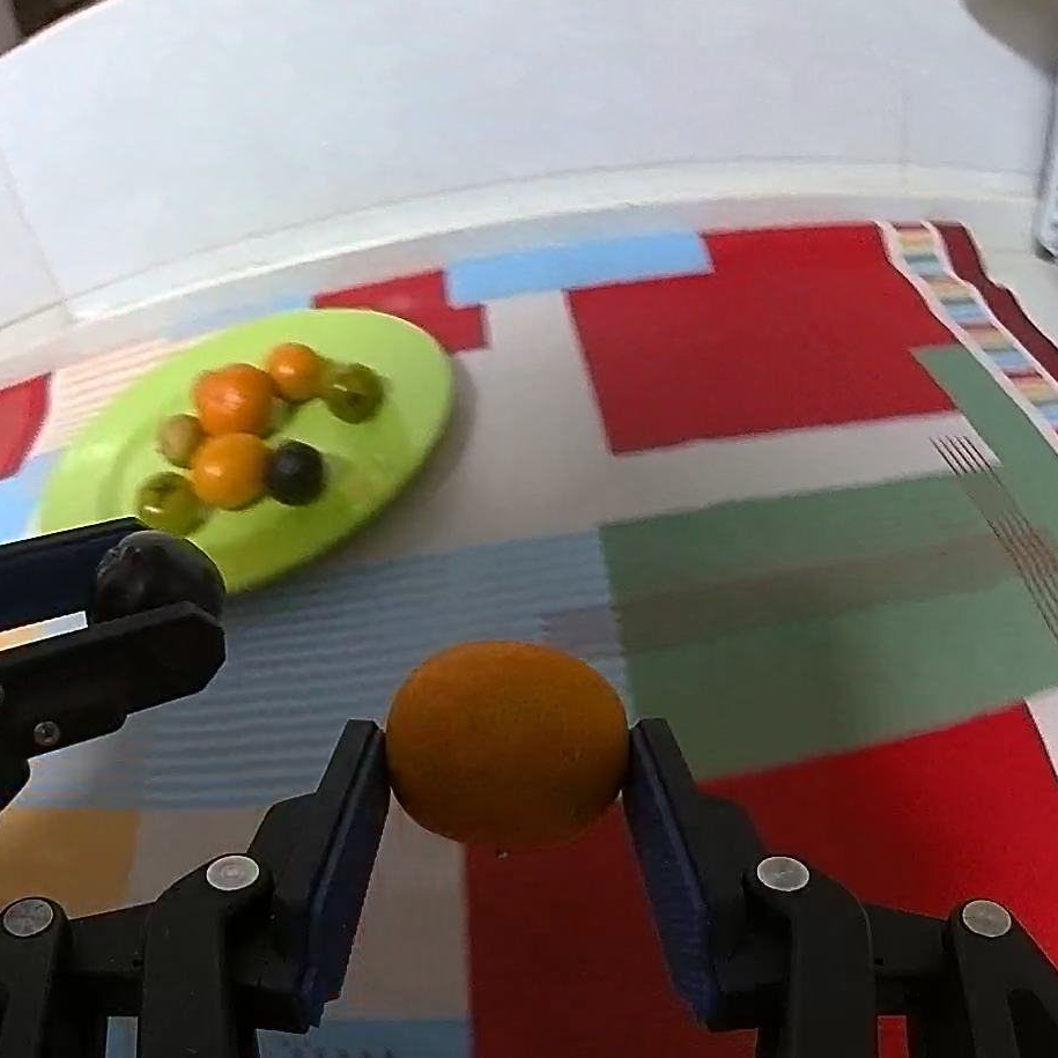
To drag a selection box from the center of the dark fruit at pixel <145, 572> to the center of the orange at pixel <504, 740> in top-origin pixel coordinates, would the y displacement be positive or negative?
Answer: Positive
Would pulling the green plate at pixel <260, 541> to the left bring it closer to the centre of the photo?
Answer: No
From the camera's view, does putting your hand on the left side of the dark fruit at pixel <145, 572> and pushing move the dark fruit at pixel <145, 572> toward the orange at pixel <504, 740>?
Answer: Yes
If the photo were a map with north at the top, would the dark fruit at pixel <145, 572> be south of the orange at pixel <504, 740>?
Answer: No
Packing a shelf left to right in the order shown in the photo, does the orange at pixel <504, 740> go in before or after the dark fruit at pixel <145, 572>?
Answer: After
